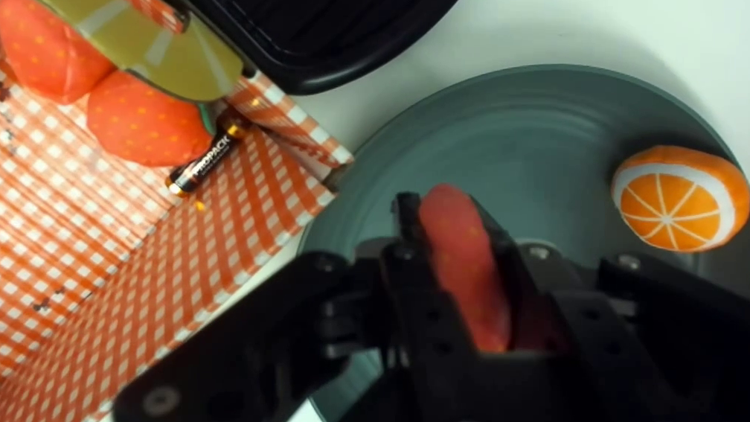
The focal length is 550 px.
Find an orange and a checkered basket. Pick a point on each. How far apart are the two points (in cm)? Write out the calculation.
Orange: at (681, 200), depth ~ 26.0 cm
Checkered basket: at (168, 284), depth ~ 23.4 cm
Gap across the image ~ 23.9 cm
Depth gap = 26.0 - 23.4 = 2.6 cm
Distance = sqrt(gap across the image**2 + depth gap**2) = sqrt(23.9**2 + 2.6**2) = 24.0 cm
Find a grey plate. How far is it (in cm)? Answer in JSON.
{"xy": [524, 137], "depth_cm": 29.0}
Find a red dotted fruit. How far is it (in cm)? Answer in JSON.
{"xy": [461, 248], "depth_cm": 13.6}
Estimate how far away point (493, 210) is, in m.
0.303
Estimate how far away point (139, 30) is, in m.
0.158
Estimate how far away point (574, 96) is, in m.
0.271
